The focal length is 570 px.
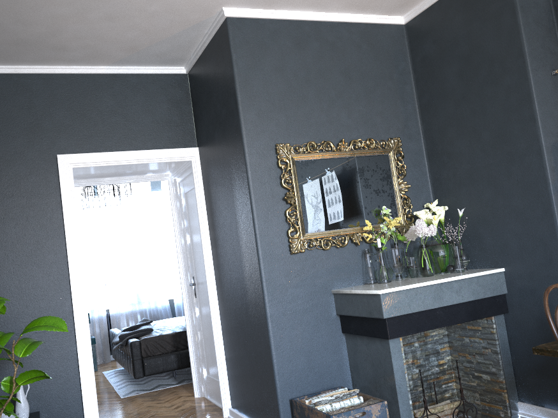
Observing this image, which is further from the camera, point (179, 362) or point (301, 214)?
point (179, 362)

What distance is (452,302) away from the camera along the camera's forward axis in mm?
3608

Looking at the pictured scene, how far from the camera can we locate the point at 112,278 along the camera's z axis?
8866 mm

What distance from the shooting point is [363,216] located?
4.12 meters

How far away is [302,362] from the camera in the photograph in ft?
12.5

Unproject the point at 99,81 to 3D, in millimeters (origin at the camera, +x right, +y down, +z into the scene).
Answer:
(-1475, -1052, 4660)

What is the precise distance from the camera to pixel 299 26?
4.14m

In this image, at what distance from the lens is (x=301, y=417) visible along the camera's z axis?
3583mm

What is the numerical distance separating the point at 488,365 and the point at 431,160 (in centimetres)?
155

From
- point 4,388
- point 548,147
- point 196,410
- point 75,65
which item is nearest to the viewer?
point 4,388

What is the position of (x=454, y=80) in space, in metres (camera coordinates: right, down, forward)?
(1.26, -0.93, 4.05)

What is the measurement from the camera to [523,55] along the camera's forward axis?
3.48 m

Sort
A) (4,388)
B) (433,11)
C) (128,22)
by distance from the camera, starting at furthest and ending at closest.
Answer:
(433,11) → (128,22) → (4,388)

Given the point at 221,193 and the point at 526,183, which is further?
the point at 221,193

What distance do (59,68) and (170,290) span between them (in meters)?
5.67

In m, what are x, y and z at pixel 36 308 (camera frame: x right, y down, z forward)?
(-1.82, 0.75, 4.26)

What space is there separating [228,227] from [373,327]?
4.52ft

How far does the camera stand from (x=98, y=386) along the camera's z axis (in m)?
6.87

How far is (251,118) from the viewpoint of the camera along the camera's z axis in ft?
12.8

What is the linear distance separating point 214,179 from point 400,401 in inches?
85.6

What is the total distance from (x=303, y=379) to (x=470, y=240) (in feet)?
5.06

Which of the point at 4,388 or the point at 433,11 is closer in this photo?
the point at 4,388

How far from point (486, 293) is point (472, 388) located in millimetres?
792
